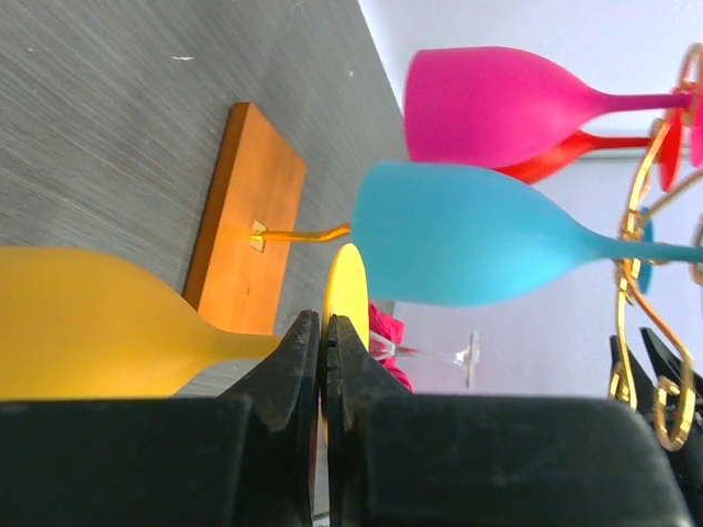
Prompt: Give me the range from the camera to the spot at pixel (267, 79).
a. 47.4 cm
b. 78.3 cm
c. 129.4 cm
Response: a

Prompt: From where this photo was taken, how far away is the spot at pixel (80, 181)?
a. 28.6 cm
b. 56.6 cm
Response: a

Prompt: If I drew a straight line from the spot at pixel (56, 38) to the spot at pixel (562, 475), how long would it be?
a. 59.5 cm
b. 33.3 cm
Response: b

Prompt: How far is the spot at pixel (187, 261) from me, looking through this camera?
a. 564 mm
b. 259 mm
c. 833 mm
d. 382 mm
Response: d

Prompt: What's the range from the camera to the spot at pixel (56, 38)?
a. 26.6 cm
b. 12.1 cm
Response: a

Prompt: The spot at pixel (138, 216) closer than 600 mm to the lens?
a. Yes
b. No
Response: a

